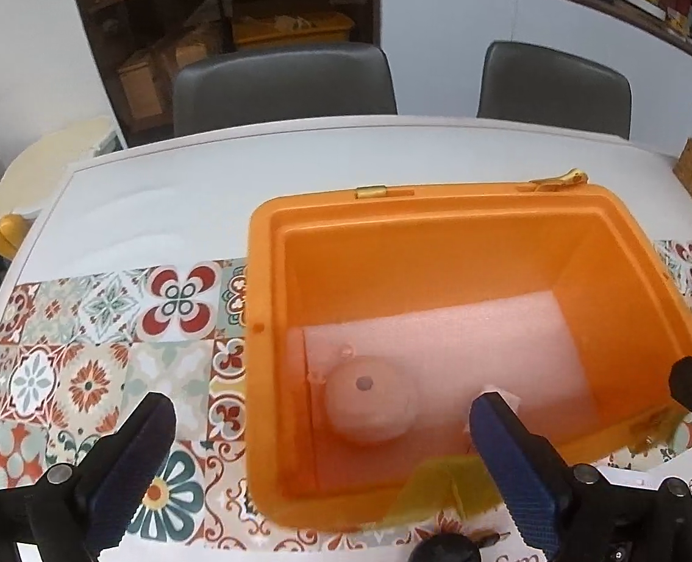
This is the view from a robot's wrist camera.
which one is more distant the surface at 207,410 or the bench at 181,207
The bench at 181,207.
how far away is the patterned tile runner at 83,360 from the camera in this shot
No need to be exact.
32 cm.
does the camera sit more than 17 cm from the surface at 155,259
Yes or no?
Yes.
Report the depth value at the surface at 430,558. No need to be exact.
21 cm.
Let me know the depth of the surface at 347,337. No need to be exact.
33 cm.
